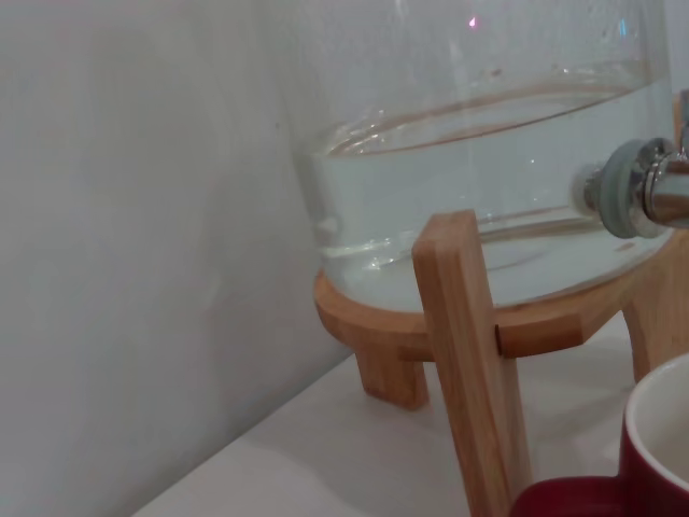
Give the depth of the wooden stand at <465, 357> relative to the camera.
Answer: 19.4 cm.
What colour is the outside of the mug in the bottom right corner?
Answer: The outside of the mug is dark red.
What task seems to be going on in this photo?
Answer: It looks like a mug is being filled, or about to be filled, from the drink dispenser.
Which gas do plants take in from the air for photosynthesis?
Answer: Carbon dioxide
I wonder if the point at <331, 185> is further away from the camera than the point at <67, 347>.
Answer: No.
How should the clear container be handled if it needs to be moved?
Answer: Keep it upright and support it from below with a steady grip, since it holds liquid and may be breakable.
